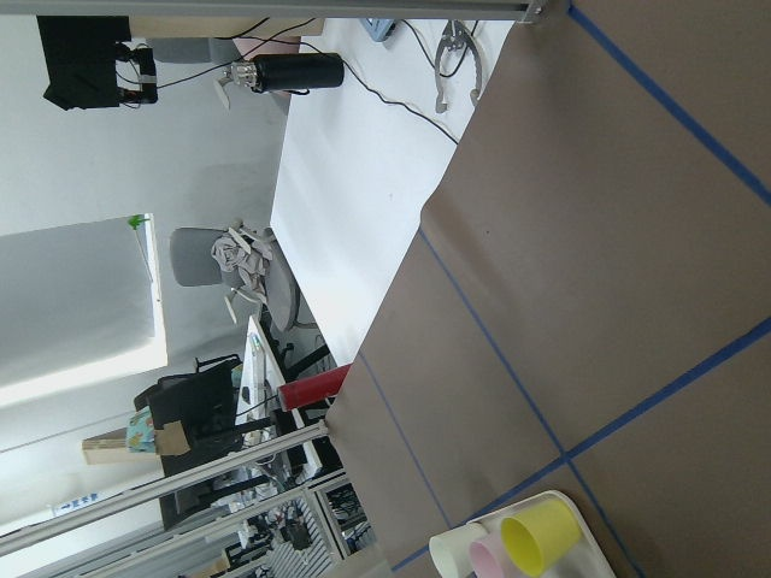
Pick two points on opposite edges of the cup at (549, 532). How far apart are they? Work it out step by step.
Real span ~ 9.4 cm
Endpoints: (509, 553), (574, 520)
Apparent span = sqrt((574 - 509)**2 + (553 - 520)**2) = 73 px
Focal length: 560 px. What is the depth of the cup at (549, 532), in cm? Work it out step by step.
Depth = focal length * real span / apparent span = 560 * 9.4 / 73 = 72.1 cm
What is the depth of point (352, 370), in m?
1.256
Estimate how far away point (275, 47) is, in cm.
127.7
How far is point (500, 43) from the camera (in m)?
0.784
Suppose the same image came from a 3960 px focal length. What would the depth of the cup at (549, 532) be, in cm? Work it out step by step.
Depth = focal length * real span / apparent span = 3960 * 9.4 / 73 = 509.9 cm
